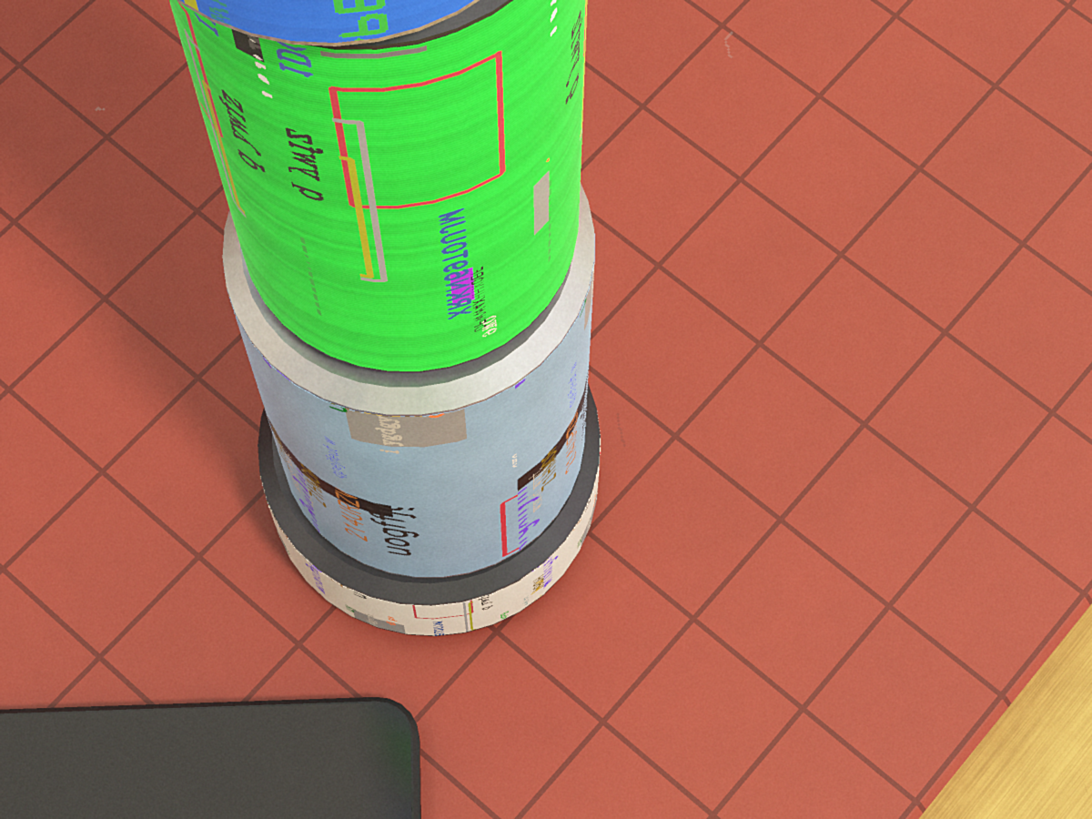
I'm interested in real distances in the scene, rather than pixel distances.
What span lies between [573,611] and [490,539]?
6.2cm

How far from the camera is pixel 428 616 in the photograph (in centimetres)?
50.9

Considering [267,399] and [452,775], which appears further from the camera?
[452,775]

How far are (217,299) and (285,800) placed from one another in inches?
5.54

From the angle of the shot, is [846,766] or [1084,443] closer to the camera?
[846,766]

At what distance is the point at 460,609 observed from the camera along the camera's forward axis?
0.506 meters

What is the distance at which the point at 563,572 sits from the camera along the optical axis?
1.739 ft

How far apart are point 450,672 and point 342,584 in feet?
0.138

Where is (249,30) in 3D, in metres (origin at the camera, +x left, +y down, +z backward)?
(0.040, -0.051, -0.279)

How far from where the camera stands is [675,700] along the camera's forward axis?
0.524m

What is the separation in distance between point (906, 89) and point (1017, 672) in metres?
0.171

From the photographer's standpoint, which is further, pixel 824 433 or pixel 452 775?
pixel 824 433

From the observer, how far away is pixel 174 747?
510 millimetres

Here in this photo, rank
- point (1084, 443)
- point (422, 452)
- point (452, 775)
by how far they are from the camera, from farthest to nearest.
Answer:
point (1084, 443), point (452, 775), point (422, 452)

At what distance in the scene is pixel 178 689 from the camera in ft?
1.720

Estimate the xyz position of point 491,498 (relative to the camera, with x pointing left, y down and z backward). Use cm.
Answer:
(1.2, 1.9, -45.3)

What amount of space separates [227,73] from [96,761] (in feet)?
0.814

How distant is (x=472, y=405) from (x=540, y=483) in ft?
0.220

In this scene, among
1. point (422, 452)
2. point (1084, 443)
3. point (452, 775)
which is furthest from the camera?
point (1084, 443)

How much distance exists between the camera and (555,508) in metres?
0.494

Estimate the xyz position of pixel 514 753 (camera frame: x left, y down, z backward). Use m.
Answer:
(0.008, 0.086, -0.518)

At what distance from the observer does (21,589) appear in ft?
1.752

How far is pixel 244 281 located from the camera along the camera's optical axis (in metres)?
0.407
